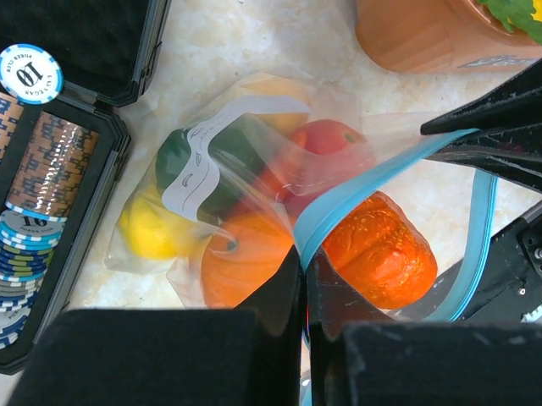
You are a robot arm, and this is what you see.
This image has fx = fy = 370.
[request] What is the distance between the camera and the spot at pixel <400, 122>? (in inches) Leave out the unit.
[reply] 15.3
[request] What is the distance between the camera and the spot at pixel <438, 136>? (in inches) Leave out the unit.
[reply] 6.9
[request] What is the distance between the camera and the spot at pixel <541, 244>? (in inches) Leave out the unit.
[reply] 16.9
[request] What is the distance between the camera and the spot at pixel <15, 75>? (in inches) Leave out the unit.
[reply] 10.7
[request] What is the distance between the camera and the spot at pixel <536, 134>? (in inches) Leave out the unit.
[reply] 5.1
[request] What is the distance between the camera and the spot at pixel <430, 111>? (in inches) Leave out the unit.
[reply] 15.7
